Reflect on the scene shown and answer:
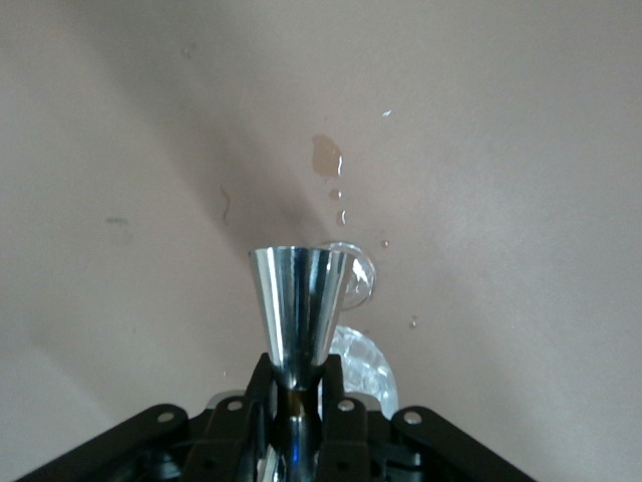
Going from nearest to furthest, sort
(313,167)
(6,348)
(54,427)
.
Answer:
(313,167), (6,348), (54,427)

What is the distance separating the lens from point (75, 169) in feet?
1.06

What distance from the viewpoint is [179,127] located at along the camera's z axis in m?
0.30

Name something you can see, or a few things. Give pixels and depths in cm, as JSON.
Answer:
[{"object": "brown table", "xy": [326, 156], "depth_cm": 30.5}, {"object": "shiny steel cone-shaped jigger", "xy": [298, 306], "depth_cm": 13.0}]

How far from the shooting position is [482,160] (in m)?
0.30

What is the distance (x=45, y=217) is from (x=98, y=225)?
1.90 inches

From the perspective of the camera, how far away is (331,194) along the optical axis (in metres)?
0.32

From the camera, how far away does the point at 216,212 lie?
1.085 feet

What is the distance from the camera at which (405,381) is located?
1.300 feet

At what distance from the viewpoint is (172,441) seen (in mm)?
107

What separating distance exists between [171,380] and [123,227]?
0.584 ft

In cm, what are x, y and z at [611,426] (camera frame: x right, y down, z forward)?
(30.2, 19.0, 40.5)

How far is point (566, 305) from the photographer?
13.70 inches

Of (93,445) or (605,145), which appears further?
(605,145)

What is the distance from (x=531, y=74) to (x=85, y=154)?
0.35 metres

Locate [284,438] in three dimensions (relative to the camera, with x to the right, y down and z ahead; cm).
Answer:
(-1.3, 6.4, 12.9)

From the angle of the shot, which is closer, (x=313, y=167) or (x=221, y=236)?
(x=313, y=167)

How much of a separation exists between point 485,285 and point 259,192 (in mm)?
213
